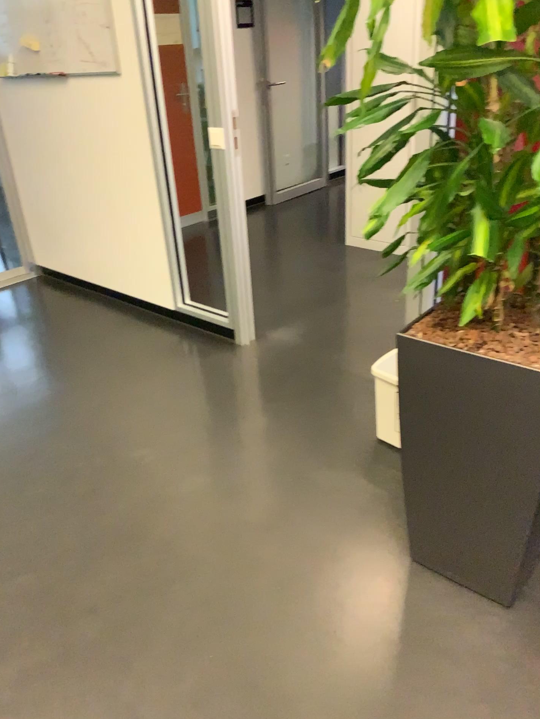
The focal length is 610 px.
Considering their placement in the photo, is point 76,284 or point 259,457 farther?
point 76,284

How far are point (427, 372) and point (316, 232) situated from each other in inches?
142

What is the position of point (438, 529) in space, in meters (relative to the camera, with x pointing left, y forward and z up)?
(-0.46, 1.67, -0.46)

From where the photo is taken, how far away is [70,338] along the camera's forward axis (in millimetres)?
3367

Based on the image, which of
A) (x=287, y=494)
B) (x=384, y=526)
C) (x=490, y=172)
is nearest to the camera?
(x=490, y=172)

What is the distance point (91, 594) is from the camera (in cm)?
176

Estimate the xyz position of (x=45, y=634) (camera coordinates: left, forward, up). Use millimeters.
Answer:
(606, 1651, -742)

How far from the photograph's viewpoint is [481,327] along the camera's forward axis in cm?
144

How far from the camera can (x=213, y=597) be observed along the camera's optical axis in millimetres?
1728

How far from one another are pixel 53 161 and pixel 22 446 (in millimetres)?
1994

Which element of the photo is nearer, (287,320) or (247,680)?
(247,680)

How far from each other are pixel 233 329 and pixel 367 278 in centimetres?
118

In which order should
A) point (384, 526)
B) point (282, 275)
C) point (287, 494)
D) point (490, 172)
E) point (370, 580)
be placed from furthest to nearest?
point (282, 275) > point (287, 494) > point (384, 526) > point (370, 580) > point (490, 172)

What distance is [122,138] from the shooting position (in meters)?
3.17

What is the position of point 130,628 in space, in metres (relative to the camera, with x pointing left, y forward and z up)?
(0.37, 1.65, -0.73)

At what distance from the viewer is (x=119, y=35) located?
113 inches

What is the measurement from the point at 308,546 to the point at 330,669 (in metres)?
0.42

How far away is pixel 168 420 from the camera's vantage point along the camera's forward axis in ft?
8.40

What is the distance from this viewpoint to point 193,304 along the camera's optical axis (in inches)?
133

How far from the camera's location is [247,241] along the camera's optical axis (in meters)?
4.48

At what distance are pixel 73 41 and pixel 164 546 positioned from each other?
8.54 feet

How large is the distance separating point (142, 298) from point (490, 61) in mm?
2677

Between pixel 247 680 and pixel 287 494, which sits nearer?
pixel 247 680
